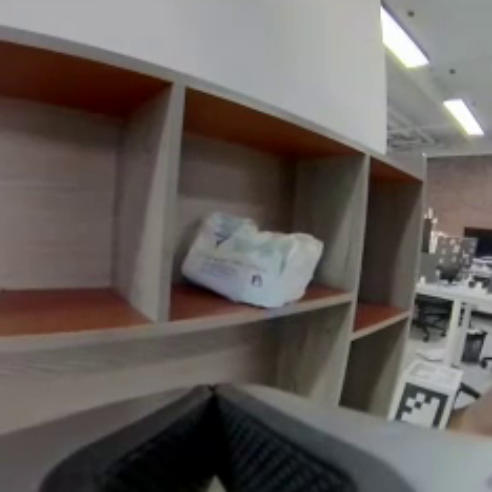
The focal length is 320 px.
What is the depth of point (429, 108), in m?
3.353
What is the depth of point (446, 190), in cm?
433.2
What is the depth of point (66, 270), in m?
0.331
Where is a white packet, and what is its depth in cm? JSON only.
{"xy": [253, 259], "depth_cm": 34.2}
